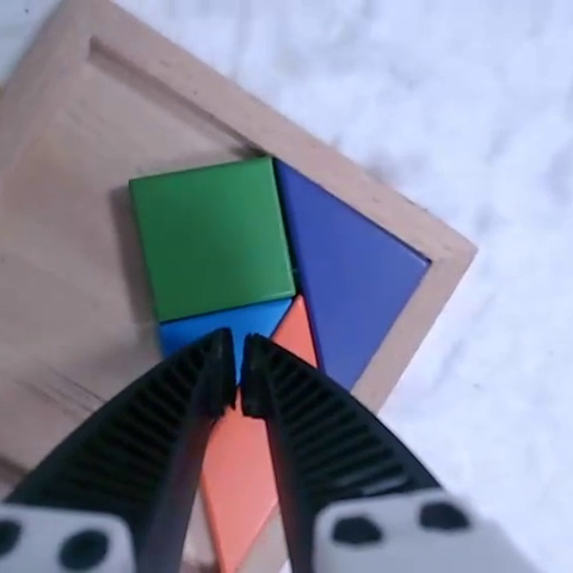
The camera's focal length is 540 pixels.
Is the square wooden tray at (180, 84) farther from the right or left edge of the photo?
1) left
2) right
2) right
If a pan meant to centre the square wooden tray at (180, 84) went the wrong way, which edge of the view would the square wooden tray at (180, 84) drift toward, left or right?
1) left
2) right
1) left
